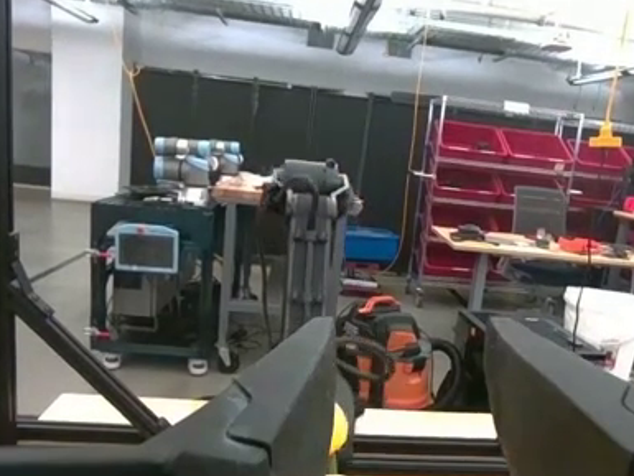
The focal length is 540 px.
Depth reading at the surface at (122, 298), in centimeters? Say it as you would aloud.
two hundred eighty-three centimetres
Determine whether the surface at (369, 397) is located at a distance greater than 550 centimetres from the camera. Answer yes or no.
no
What's the distance to the surface at (251, 205) from the camera position, in centimeters? Say it as you would aloud.
two hundred eighty-two centimetres
Answer this for the image: the surface at (567, 208) closer to the camera than the surface at (5, 119)? Answer yes or no.
no
What depth would a depth sensor at the camera report for the surface at (261, 65), in centimeters? Say it as you would aloud.
five hundred twenty-six centimetres
